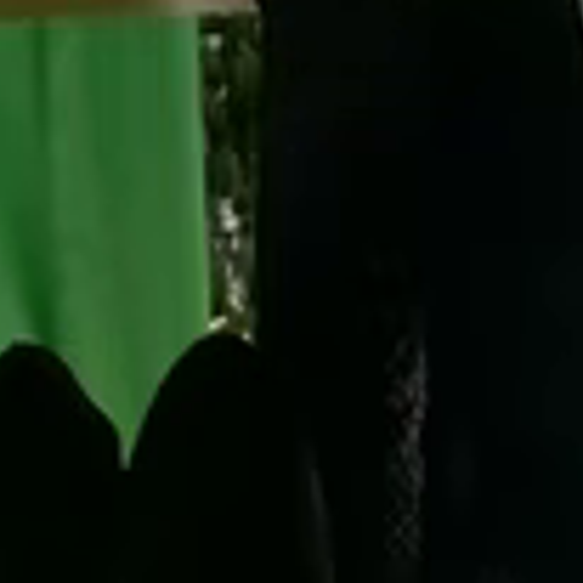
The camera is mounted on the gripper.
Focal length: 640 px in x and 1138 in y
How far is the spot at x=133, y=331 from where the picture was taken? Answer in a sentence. The estimated depth of the spot at x=133, y=331 from the camera is 1.26 m.
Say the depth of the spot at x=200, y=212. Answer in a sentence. Along the camera's viewing axis, the spot at x=200, y=212 is 1.36 m out.
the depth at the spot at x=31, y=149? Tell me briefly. The spot at x=31, y=149 sits 1.16 m from the camera.
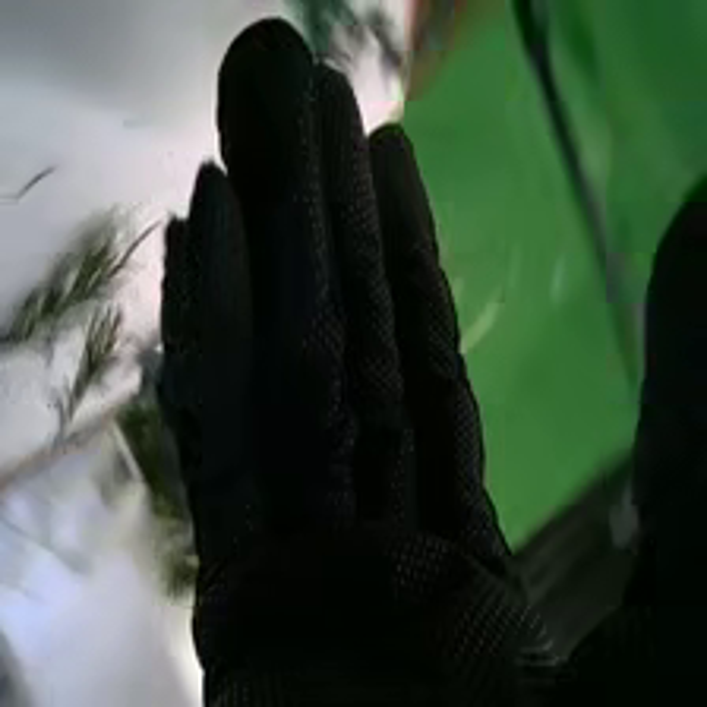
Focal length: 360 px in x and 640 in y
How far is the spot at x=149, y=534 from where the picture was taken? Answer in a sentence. The estimated depth of the spot at x=149, y=534 from the camera is 2.67 m.
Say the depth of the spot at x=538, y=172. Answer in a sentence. Along the camera's viewing axis, the spot at x=538, y=172 is 1.29 m out.
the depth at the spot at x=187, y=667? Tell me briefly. The spot at x=187, y=667 sits 2.68 m from the camera.
